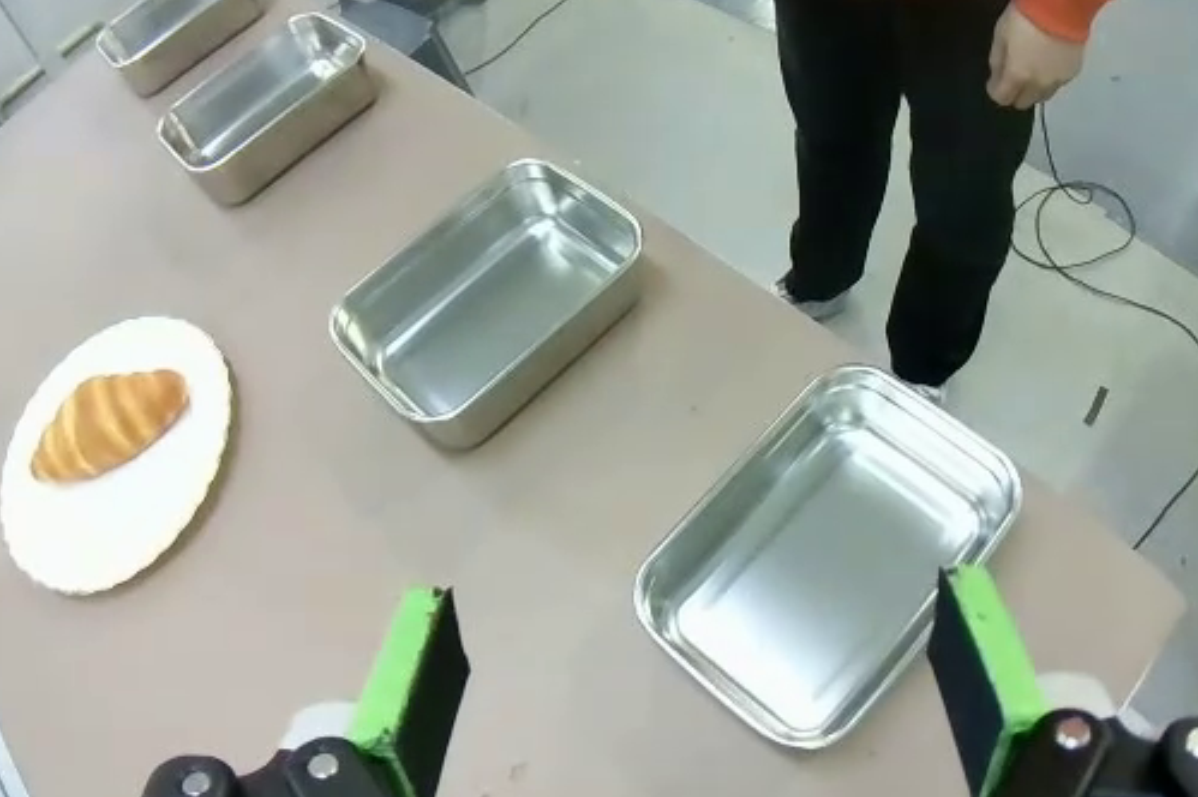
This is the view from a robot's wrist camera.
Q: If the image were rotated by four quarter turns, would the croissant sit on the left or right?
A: Left.
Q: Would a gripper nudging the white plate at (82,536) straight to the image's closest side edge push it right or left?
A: Left.
